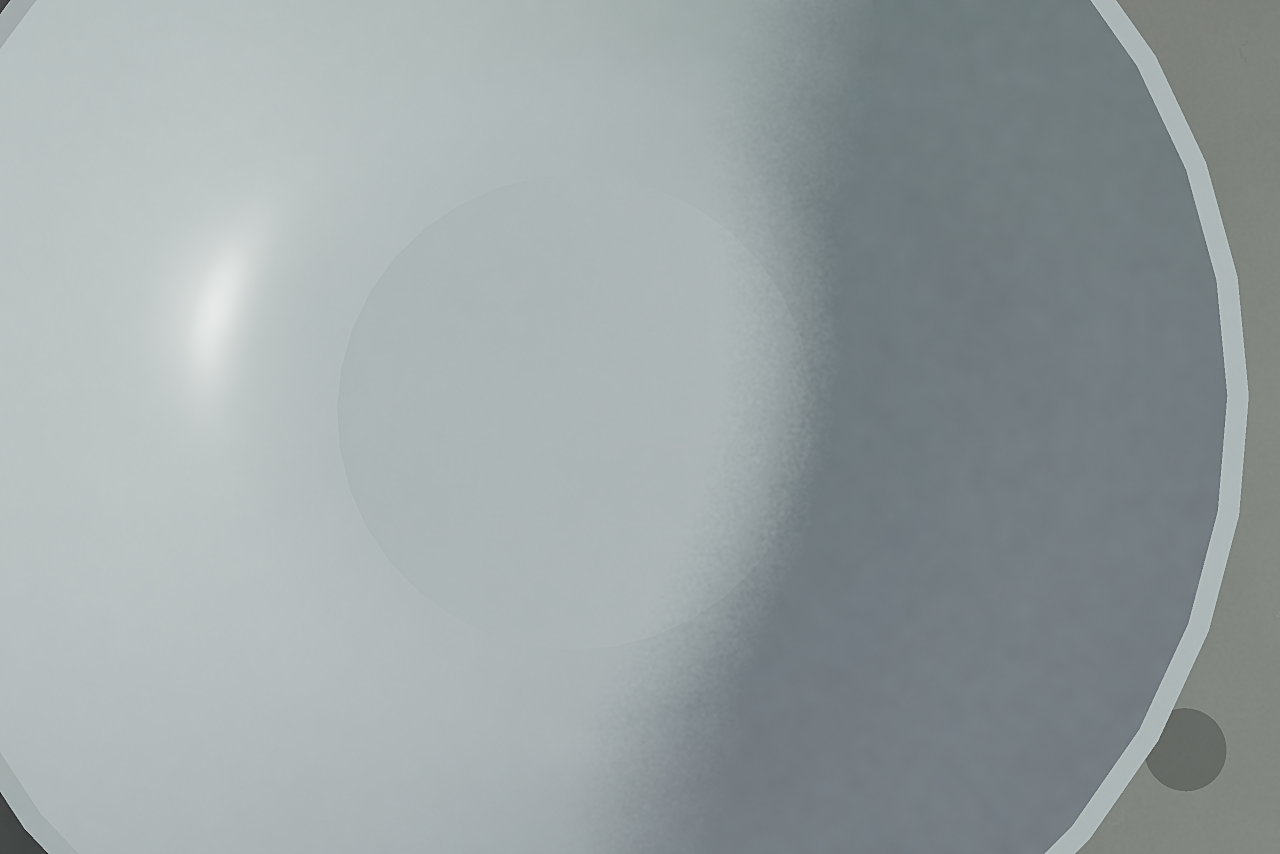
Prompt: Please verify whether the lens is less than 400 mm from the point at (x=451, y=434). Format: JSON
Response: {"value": true}

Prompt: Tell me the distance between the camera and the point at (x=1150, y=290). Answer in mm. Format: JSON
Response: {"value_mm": 274}

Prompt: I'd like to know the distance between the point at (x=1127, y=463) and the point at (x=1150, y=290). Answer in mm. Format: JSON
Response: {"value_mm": 26}

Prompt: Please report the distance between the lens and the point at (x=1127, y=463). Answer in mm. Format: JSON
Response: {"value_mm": 277}

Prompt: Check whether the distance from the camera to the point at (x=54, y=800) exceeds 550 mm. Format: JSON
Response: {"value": false}

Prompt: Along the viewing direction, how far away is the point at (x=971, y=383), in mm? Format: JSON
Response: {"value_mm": 300}

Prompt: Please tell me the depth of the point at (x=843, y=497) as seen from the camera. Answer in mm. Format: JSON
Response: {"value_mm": 308}

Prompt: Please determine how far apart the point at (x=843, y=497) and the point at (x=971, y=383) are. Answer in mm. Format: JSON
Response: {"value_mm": 28}

